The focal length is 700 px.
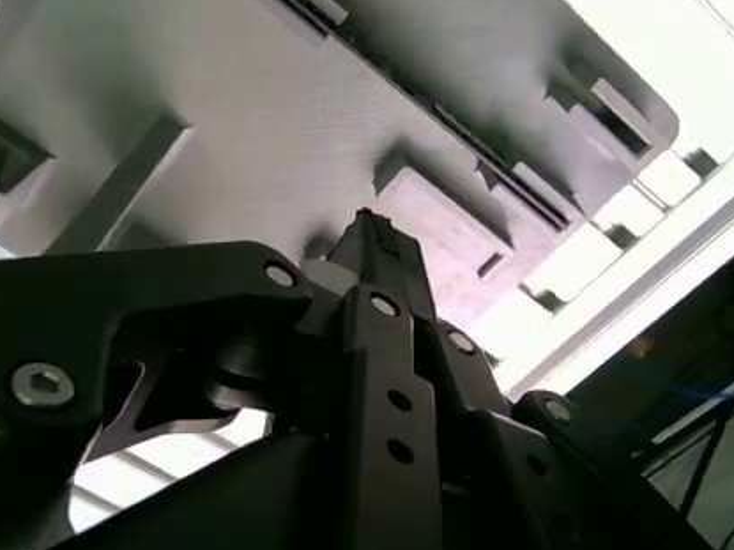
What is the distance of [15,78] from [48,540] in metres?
0.226

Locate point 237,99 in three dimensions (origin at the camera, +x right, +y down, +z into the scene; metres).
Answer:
(-0.047, -0.063, 0.254)

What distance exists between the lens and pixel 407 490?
80mm

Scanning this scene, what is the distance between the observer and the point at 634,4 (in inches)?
9.66

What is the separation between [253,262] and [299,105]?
0.152 metres

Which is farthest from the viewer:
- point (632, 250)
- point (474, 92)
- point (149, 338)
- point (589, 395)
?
point (589, 395)

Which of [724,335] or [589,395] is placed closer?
[724,335]

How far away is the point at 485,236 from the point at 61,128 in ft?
0.542

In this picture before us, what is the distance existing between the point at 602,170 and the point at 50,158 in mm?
209

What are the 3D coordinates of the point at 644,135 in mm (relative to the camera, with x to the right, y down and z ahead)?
(92, -46, 238)

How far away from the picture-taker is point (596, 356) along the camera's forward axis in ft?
1.049

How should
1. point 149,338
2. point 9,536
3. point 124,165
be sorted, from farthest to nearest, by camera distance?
point 124,165, point 149,338, point 9,536

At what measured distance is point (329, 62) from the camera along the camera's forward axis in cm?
24.8

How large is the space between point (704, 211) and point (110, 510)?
12.77 inches

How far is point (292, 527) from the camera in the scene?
0.076m

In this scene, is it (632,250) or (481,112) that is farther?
(632,250)

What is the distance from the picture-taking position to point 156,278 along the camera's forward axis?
100 millimetres

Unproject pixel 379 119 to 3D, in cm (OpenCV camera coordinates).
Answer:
(0.4, -5.6, 25.8)

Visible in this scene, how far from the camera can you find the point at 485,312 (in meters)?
0.302

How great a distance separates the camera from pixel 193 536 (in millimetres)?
68

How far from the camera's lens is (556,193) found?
9.77 inches

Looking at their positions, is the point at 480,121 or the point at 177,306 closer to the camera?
the point at 177,306

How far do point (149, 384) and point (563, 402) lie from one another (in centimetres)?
7.3
